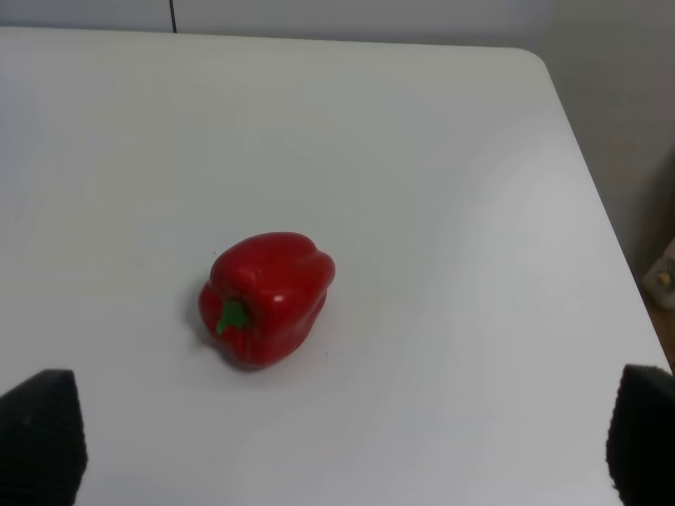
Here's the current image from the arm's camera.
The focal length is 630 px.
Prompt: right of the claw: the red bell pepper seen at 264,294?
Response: no

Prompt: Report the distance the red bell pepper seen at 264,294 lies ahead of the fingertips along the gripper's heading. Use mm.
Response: 232

